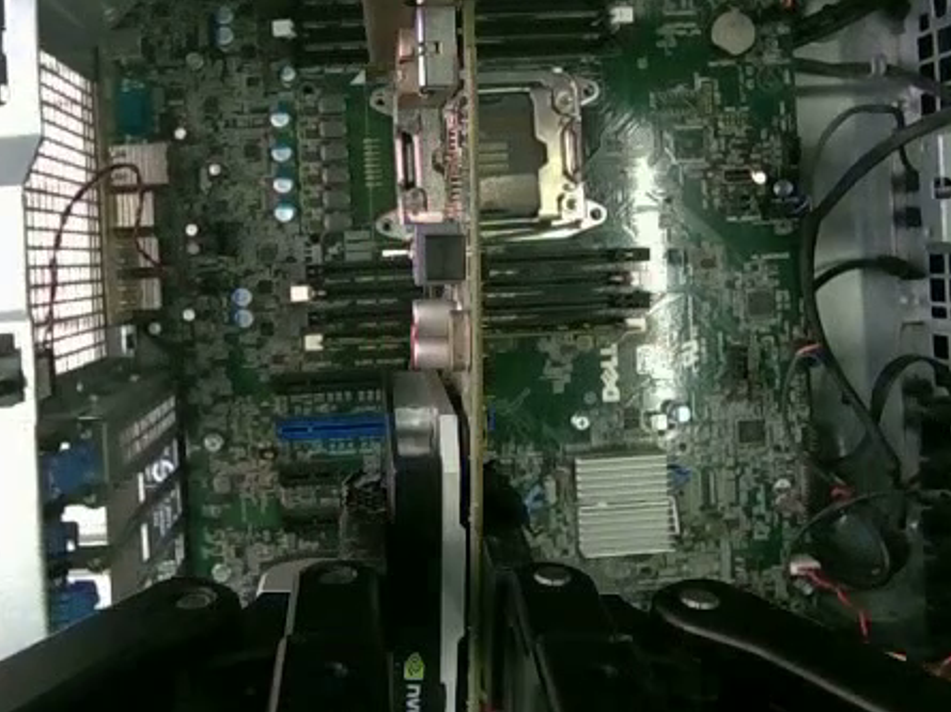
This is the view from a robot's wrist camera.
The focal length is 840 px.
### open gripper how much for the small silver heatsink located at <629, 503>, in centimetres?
4.5 cm.

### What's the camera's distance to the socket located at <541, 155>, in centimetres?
38.1 cm.

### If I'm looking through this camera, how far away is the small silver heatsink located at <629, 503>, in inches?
15.1 in.

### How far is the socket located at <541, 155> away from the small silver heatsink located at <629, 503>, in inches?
6.5 in.

